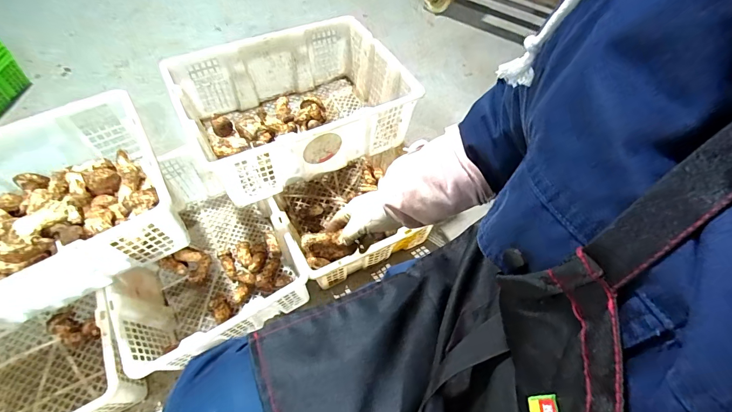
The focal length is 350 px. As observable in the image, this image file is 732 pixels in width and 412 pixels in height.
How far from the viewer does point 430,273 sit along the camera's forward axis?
367 millimetres

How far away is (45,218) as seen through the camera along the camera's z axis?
0.674 meters

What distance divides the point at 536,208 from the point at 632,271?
47 mm

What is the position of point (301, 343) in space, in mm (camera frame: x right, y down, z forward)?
(-56, 120, 307)

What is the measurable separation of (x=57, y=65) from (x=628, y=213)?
1916 mm

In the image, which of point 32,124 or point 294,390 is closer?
point 294,390

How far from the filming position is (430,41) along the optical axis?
4.796 ft

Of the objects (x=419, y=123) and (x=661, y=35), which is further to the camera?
(x=419, y=123)

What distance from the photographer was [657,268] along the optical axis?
13.0cm

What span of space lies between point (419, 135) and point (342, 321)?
92.0 centimetres

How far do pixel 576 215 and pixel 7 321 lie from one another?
89.5 cm

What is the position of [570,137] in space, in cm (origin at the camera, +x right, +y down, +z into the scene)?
(9.0, -3.0, 15.3)

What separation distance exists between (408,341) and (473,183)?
0.211 metres

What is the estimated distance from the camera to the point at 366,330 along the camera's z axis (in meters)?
0.316

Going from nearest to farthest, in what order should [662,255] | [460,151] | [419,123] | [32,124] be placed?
[662,255]
[460,151]
[32,124]
[419,123]

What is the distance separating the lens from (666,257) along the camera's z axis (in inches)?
5.06

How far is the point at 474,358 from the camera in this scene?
26.0cm

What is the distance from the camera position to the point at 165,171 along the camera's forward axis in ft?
3.027

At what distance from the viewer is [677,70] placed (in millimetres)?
131

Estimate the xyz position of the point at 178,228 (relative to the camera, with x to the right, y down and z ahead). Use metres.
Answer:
(-0.366, 0.045, 0.694)

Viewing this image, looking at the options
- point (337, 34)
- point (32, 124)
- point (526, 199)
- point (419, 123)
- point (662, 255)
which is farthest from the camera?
point (419, 123)

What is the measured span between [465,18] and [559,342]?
5.369ft
